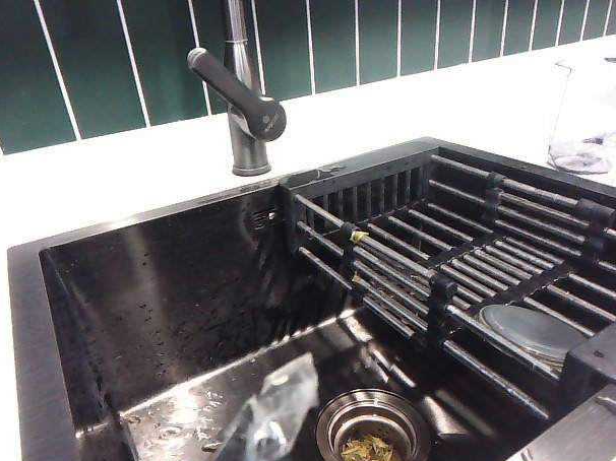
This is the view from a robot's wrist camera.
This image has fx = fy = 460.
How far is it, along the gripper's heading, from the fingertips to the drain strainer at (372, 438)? 24.3 centimetres
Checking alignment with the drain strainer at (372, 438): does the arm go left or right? right
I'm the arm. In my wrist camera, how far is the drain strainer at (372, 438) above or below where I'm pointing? 30.9 centimetres down
